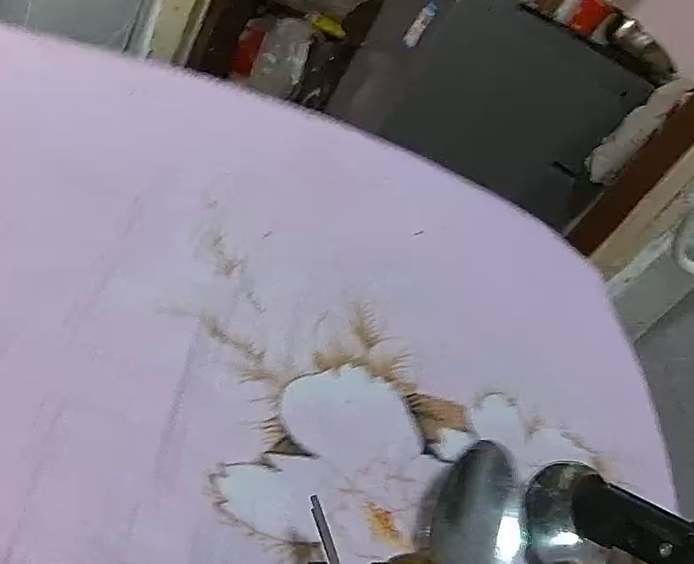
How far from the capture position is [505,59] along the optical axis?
0.95 meters

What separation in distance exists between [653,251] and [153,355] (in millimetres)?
790

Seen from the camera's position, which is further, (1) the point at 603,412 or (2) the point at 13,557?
(1) the point at 603,412

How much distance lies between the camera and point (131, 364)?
153mm

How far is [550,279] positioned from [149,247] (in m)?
0.23

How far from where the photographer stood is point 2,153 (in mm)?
192

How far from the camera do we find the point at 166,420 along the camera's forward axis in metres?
0.14

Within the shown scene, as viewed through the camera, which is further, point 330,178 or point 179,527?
point 330,178

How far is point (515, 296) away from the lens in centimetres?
28.4

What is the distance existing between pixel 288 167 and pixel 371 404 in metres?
0.14

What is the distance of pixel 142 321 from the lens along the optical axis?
6.58 inches

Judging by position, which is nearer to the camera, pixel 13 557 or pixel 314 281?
pixel 13 557

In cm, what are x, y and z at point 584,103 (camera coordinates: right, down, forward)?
(46.4, -38.8, 100.0)

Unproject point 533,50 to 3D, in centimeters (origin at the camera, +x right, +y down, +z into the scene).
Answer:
(33.6, -45.7, 93.2)

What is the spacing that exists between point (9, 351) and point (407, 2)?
1206 millimetres

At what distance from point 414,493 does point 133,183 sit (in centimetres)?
16.2

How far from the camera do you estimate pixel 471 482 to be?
156 millimetres

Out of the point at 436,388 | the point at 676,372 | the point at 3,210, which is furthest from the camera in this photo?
the point at 676,372

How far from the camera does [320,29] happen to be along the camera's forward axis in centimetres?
157.8

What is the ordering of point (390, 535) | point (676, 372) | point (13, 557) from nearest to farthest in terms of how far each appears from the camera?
point (13, 557), point (390, 535), point (676, 372)

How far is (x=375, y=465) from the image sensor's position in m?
0.17

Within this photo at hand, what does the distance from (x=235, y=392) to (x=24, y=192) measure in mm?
116

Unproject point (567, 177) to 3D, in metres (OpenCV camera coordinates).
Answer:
(0.465, -0.247, 1.108)
